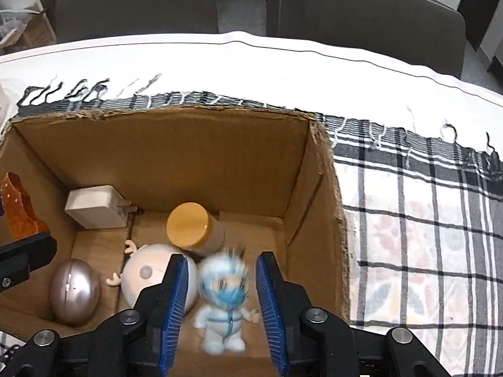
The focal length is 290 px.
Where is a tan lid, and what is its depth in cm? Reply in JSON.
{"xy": [188, 223], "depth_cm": 24.0}
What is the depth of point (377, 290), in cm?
24.4
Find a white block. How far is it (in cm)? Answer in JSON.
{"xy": [97, 206], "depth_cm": 24.6}
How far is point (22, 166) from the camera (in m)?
0.20
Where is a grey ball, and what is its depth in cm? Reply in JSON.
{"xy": [74, 286], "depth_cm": 22.5}
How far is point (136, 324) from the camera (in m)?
0.07
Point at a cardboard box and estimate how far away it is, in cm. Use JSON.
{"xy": [261, 170], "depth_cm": 21.5}
